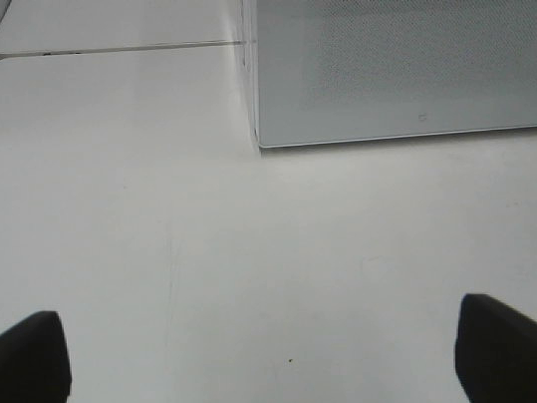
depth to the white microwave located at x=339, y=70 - 0.469 meters
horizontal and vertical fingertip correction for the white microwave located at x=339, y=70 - right by 0.076 meters and up by 0.037 meters
